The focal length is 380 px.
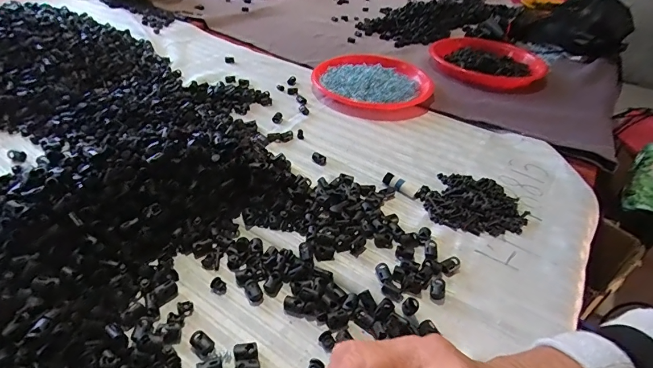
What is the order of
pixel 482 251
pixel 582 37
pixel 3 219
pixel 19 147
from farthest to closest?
1. pixel 582 37
2. pixel 19 147
3. pixel 482 251
4. pixel 3 219

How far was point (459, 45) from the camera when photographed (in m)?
0.786

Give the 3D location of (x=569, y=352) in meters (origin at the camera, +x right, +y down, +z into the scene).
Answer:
(0.150, 0.103, 0.233)

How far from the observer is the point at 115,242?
370 mm

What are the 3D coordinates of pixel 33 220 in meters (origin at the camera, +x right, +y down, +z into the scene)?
(-0.266, 0.033, 0.346)

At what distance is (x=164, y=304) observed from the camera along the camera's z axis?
35.3cm

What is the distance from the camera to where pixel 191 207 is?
424mm

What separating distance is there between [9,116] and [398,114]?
58.4cm

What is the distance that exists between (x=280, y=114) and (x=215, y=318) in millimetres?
359

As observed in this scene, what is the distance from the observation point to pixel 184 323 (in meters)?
0.340

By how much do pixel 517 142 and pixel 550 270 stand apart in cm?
22.9

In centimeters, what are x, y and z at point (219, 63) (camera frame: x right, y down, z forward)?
(-21.7, -24.4, 77.1)

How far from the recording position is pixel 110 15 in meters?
0.913

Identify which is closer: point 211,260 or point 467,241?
point 211,260

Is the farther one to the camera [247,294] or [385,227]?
[385,227]

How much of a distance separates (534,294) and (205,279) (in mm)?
327

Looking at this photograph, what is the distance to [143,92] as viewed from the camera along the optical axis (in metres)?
0.618

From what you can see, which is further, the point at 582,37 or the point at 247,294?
the point at 582,37

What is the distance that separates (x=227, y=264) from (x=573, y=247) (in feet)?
1.240

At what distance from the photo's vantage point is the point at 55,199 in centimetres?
36.4

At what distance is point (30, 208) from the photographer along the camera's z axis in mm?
349

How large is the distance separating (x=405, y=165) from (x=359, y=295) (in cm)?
23.7

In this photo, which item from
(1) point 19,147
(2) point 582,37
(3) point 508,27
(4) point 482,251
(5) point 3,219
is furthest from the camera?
(3) point 508,27
